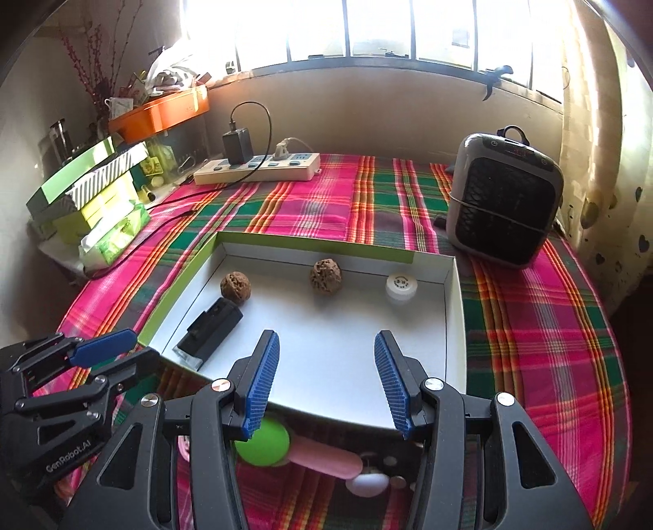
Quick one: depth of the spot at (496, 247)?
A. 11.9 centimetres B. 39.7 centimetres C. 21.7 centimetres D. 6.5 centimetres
C
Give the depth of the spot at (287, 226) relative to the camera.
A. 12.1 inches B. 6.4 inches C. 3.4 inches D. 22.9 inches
A
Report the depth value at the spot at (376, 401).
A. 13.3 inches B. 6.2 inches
B
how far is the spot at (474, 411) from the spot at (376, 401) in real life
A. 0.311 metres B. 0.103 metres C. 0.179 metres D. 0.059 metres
B
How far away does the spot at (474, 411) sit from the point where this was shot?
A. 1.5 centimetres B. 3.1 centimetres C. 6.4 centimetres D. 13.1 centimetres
C
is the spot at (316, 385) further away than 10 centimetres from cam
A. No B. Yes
B
